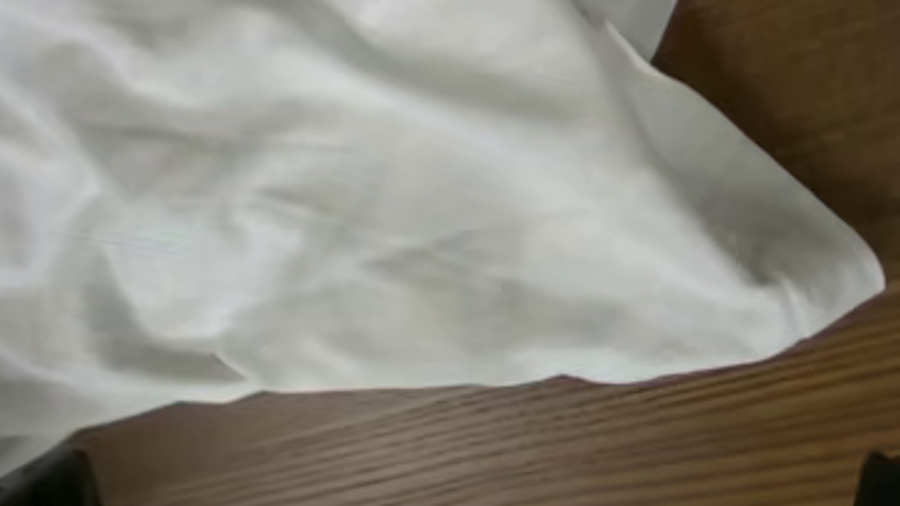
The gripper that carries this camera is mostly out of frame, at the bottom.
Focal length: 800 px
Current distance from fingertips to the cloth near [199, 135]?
~17.3 cm
